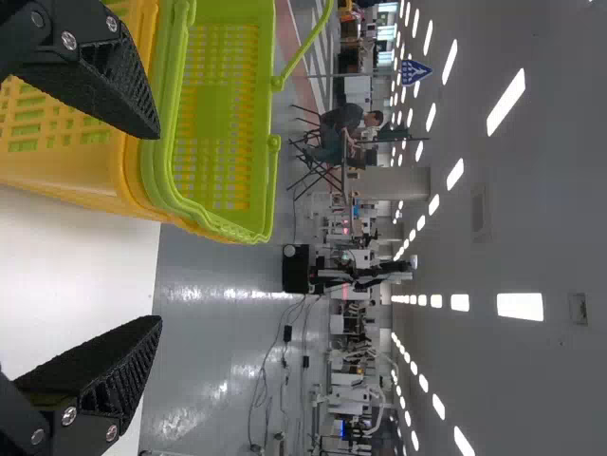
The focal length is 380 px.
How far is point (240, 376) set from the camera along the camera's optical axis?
3.10 m

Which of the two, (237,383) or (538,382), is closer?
(237,383)

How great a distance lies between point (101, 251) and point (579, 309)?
3590mm

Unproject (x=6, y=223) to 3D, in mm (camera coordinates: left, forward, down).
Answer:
(269, 330, -2)

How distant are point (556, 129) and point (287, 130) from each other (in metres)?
2.95

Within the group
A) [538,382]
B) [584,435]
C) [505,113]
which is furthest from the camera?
[505,113]

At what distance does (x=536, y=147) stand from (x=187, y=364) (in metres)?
3.77

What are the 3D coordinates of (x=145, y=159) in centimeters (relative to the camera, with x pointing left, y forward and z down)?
(10.1, 23.1, -4.2)

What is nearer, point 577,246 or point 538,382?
point 577,246

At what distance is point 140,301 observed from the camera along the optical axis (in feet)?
1.81

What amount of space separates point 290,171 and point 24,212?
15.363ft

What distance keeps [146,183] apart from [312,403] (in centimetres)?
727.5

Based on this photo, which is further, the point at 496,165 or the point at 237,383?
the point at 496,165

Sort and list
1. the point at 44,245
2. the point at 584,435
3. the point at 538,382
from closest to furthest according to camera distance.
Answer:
1. the point at 44,245
2. the point at 584,435
3. the point at 538,382

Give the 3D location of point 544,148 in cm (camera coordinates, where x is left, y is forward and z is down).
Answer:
(-230.8, 360.7, -75.2)

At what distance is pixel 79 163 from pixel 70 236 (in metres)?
0.18

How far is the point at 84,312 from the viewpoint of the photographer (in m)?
0.43

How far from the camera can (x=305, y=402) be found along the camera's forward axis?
624.8 centimetres

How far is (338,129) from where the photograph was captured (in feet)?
15.74

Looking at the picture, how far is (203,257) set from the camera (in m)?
2.39

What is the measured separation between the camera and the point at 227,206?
47.8 centimetres

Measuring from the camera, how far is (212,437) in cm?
254.9

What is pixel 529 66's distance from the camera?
3.92 meters
